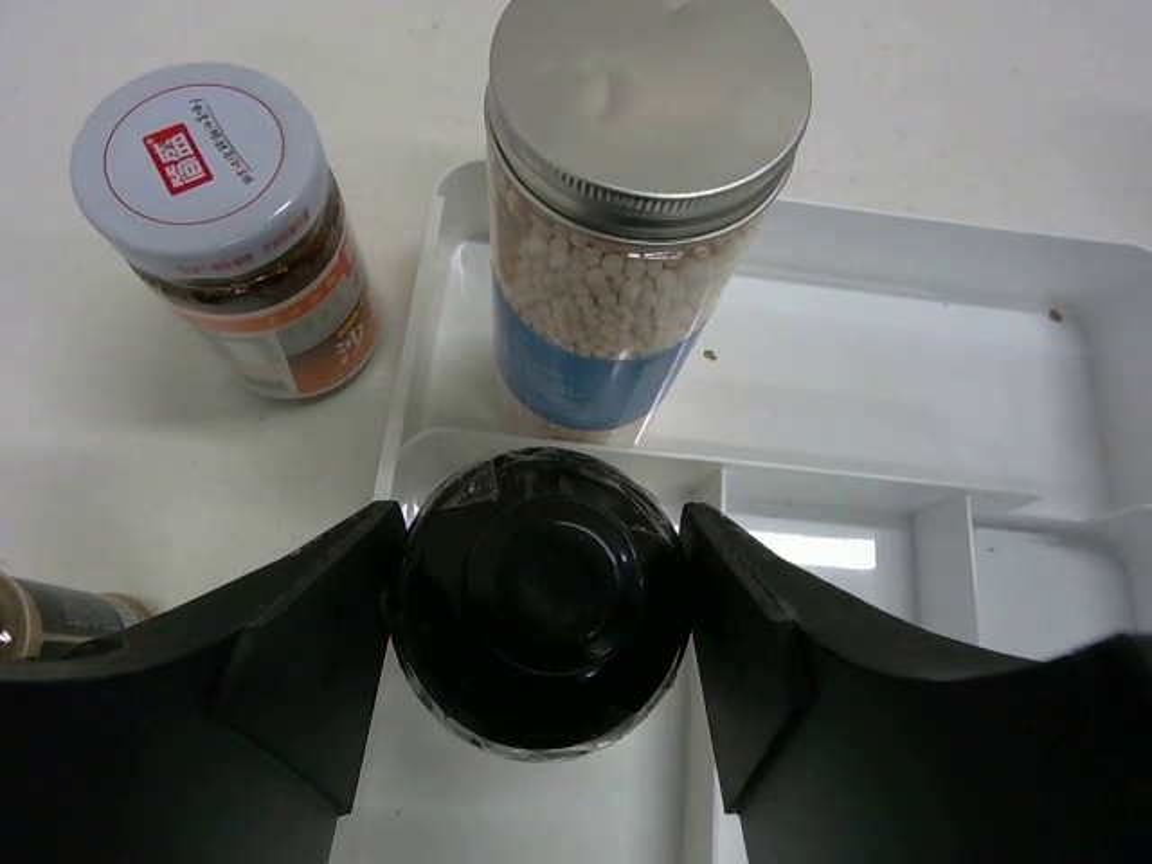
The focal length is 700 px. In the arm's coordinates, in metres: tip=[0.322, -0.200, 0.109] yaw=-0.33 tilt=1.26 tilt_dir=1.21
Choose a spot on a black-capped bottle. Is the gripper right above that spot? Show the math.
Black-capped bottle: at (540, 630)
Going straight down, the gripper lands at: (540, 520)
Gap right in the picture ~ -0.002 m
Gap up in the picture ~ -0.026 m
Picture right, in the arm's axes = (cos(yaw), sin(yaw)) = (cos(-0.33), sin(-0.33)) = (0.946, -0.324)
Picture up, in the arm's axes = (-sin(yaw), cos(yaw)) = (0.324, 0.946)
Move = gap right * picture right + gap up * picture up = -0.002 * (0.946, -0.324) + (-0.026) * (0.324, 0.946) = (-0.010, -0.024) m
Target = tip + move = (0.322, -0.200) + (-0.010, -0.024) = (0.312, -0.224) m
Length of the move = sqrt((-0.010)**2 + (-0.024)**2) = 0.026 m
Lined up (within 0.02 m)? 0.026 >= 0.02, so no
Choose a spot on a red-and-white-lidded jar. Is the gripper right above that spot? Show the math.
Red-and-white-lidded jar: at (225, 225)
Going straight down, the gripper lands at: (540, 520)
Gap right in the picture ~ -0.078 m
Gap up in the picture ~ 0.073 m
Picture right, in the arm's axes = (cos(yaw), sin(yaw)) = (cos(-0.33), sin(-0.33)) = (0.946, -0.324)
Picture up, in the arm's axes = (-sin(yaw), cos(yaw)) = (0.324, 0.946)
Move = gap right * picture right + gap up * picture up = -0.078 * (0.946, -0.324) + 0.073 * (0.324, 0.946) = (-0.050, 0.094) m
Target = tip + move = (0.322, -0.200) + (-0.050, 0.094) = (0.272, -0.106) m
Length of the move = sqrt((-0.050)**2 + 0.094**2) = 0.106 m
Lined up (within 0.02 m)? 0.106 >= 0.02, so no
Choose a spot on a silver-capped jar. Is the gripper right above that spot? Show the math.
Silver-capped jar: at (639, 198)
Going straight down, the gripper lands at: (540, 520)
Gap right in the picture ~ 0.012 m
Gap up in the picture ~ 0.041 m
Picture right, in the arm's axes = (cos(yaw), sin(yaw)) = (cos(-0.33), sin(-0.33)) = (0.946, -0.324)
Picture up, in the arm's axes = (-sin(yaw), cos(yaw)) = (0.324, 0.946)
Move = gap right * picture right + gap up * picture up = 0.012 * (0.946, -0.324) + 0.041 * (0.324, 0.946) = (0.025, 0.035) m
Target = tip + move = (0.322, -0.200) + (0.025, 0.035) = (0.347, -0.165) m
Length of the move = sqrt(0.025**2 + 0.035**2) = 0.043 m
Lined up (within 0.02 m)? 0.043 >= 0.02, so no
